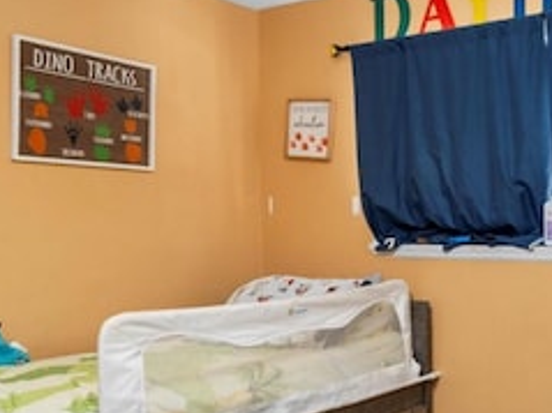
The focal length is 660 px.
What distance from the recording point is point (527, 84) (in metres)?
2.61

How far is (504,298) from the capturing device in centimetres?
268

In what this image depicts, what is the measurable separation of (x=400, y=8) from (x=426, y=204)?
945 millimetres

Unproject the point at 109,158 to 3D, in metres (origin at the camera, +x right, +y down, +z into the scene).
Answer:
(-0.68, -0.21, 3.22)

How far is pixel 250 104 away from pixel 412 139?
1.08 m

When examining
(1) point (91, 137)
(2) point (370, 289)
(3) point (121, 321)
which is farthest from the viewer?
(1) point (91, 137)

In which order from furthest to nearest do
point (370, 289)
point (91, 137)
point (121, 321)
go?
1. point (91, 137)
2. point (370, 289)
3. point (121, 321)

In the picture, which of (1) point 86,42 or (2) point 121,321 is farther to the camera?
(1) point 86,42

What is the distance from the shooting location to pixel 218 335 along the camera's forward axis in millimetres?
2107

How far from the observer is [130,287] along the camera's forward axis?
3.27m

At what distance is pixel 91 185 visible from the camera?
10.4ft

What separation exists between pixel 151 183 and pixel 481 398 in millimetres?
1824

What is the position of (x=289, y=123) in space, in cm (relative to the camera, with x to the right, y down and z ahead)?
(10, -44, 360)

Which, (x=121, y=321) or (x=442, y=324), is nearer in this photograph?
(x=121, y=321)

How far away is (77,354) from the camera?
10.0 ft

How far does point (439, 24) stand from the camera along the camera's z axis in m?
2.94

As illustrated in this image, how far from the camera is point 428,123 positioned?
2947 mm

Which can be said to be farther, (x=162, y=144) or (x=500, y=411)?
(x=162, y=144)

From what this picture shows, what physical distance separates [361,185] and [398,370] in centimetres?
93

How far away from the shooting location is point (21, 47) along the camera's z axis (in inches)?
117

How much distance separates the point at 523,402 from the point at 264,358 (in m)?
1.16

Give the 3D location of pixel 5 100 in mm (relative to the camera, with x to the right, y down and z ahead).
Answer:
(-984, -408, 2942)

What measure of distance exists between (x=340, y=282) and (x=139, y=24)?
1.52 meters
